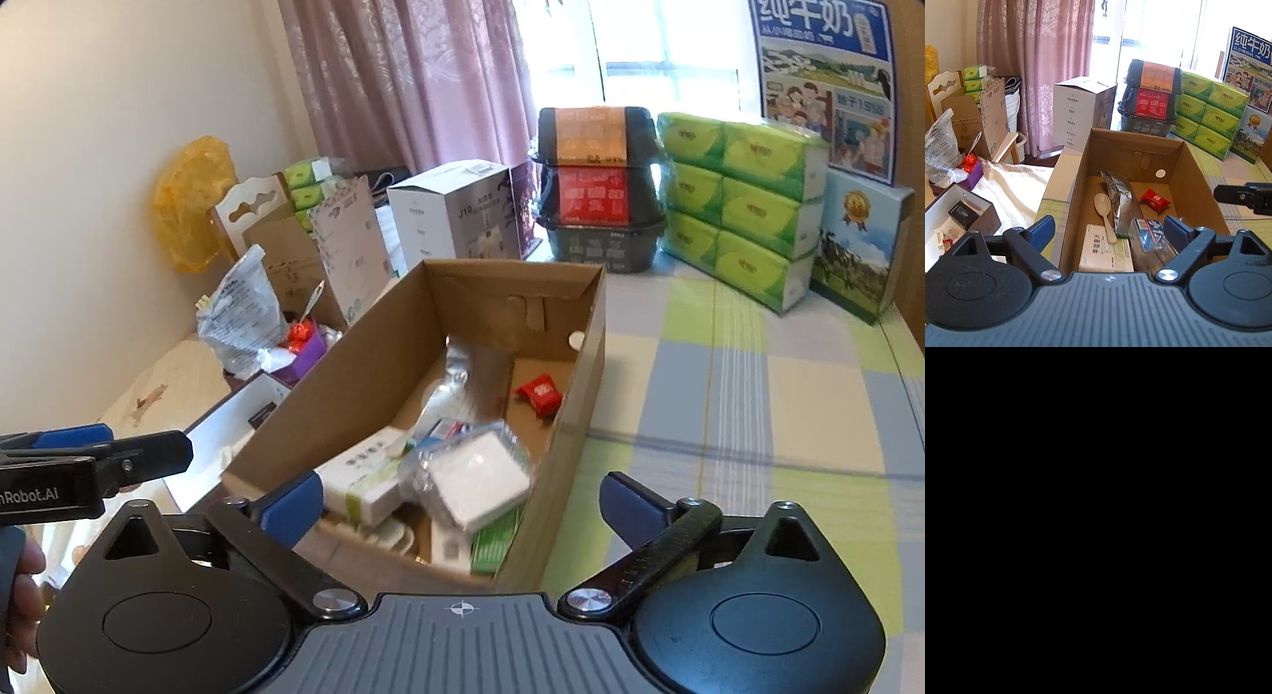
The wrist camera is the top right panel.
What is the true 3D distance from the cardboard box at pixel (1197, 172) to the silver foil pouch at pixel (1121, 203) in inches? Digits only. 6
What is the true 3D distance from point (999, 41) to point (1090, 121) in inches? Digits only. 57
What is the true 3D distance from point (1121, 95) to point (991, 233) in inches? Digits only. 26
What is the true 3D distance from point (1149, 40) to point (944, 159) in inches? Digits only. 68
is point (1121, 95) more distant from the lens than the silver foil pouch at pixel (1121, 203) yes
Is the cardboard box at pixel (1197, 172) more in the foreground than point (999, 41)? yes
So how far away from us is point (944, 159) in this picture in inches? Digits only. 30
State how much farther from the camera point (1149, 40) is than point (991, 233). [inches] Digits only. 31
